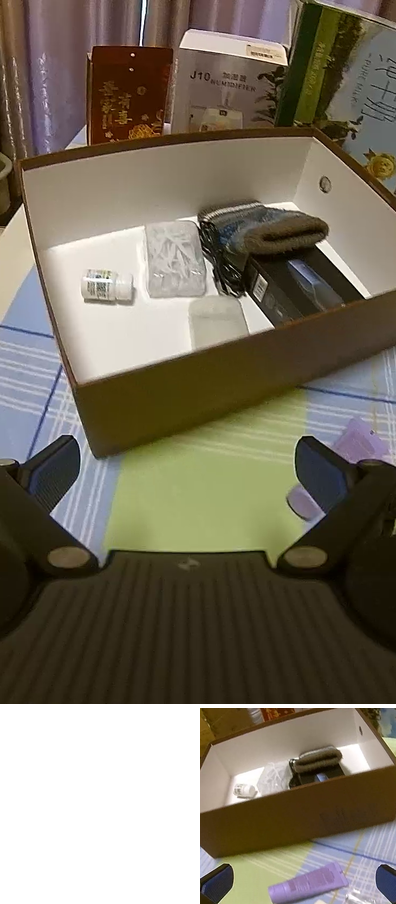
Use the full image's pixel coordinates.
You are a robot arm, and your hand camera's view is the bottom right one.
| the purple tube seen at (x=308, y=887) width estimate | 4 cm |
